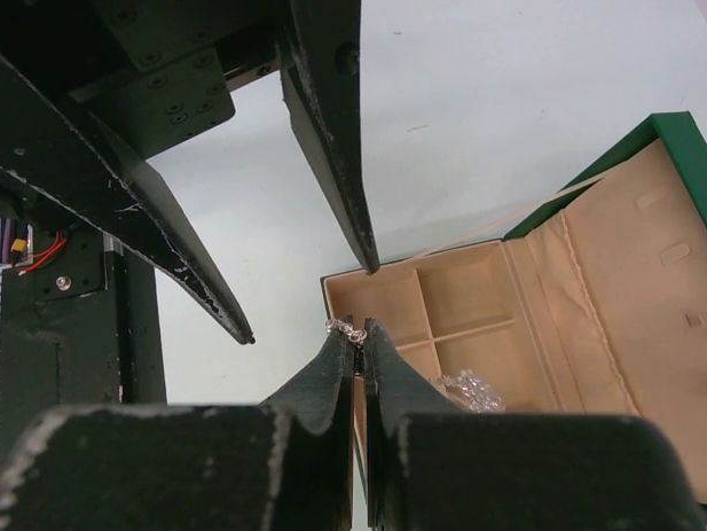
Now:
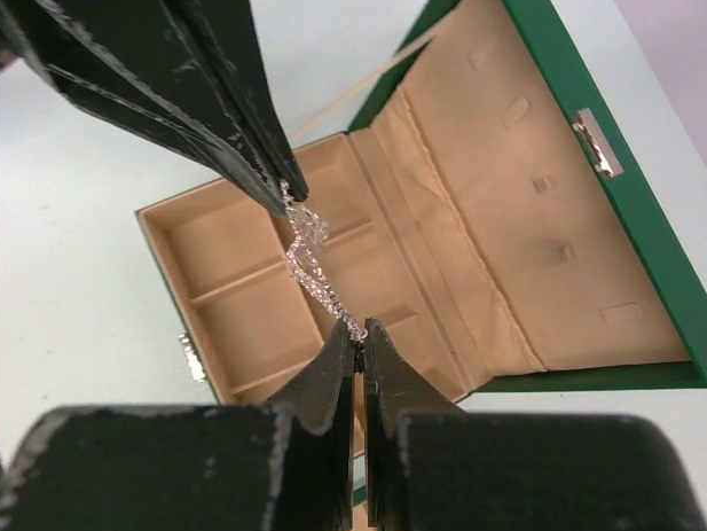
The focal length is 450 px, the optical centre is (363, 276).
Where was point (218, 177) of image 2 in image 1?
[383, 258]
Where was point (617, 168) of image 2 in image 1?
out of view
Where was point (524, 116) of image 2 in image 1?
[683, 258]
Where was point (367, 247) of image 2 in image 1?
[503, 341]
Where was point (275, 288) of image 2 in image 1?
[415, 362]
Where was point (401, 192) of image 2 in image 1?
[546, 299]
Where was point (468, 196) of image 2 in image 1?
[614, 315]
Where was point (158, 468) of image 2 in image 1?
on the gripper
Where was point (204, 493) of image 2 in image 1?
on the gripper
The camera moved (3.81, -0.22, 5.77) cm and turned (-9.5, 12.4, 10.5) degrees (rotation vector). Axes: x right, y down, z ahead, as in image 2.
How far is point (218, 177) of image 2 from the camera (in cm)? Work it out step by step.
Same point in image 1: (383, 258)
Lens distortion: small
Without the rotation = (383, 258) rotated by (9.5, -12.4, -10.5) degrees = (274, 187)
Parallax in x = 274 − 218 = 56 px
Pixels from centre = 274 − 363 = -89 px
Depth = (focal length × move right − pixels from centre × move ahead) ÷ parallax = (450 × 3.81 − (-89) × 5.77) ÷ 56 = (1714.5 − (-513.53)) ÷ 56 = 2228.03 ÷ 56 = 39.8 cm
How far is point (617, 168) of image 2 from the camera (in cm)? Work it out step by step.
Same point in image 1: out of view, so can't triangulate
Depth ≈ 19.4 cm
